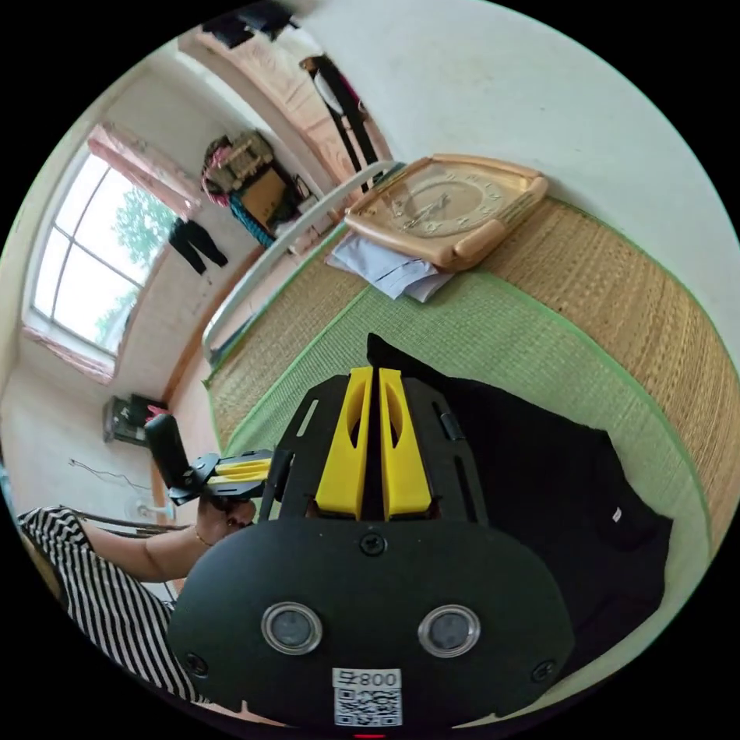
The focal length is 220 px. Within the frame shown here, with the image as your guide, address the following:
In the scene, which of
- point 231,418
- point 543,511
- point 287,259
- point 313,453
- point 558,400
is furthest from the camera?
point 287,259

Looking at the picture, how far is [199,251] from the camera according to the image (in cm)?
195.8

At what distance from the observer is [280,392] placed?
0.505 m

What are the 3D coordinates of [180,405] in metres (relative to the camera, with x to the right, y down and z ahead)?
(-2.927, 0.514, 2.610)

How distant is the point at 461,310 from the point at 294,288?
49.6cm

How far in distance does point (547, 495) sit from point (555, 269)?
1.206 feet

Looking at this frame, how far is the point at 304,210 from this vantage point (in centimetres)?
160.3

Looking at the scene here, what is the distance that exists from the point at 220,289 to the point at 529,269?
3.287 metres

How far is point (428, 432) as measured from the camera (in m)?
0.080

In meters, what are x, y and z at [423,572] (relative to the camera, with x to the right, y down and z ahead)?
(0.012, 0.047, 0.037)

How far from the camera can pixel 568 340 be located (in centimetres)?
24.8

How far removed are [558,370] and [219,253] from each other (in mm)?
3173

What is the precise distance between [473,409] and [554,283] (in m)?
0.269

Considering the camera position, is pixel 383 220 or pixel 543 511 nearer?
pixel 543 511

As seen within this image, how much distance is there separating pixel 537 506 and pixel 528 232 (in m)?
0.487

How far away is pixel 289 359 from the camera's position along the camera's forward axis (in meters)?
0.527

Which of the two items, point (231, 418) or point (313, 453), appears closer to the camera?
point (313, 453)

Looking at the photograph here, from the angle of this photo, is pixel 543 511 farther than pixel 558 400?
No

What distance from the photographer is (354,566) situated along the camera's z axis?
0.039 m

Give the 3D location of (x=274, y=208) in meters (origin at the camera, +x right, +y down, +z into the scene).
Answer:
(-0.903, -1.522, 1.635)

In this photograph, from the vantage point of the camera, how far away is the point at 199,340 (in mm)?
2627

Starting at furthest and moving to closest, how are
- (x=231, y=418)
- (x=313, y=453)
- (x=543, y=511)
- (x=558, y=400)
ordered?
(x=231, y=418)
(x=558, y=400)
(x=543, y=511)
(x=313, y=453)

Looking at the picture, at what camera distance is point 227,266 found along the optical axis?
2324 millimetres
